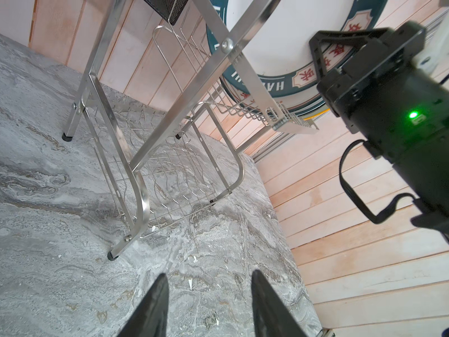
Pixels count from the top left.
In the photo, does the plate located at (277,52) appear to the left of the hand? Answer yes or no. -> no
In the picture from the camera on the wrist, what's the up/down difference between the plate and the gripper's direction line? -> up by 10.6 centimetres
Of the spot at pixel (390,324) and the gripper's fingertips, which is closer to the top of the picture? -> the gripper's fingertips
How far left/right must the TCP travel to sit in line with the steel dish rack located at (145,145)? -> left by 7.6 centimetres
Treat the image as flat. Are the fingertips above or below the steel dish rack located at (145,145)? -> below
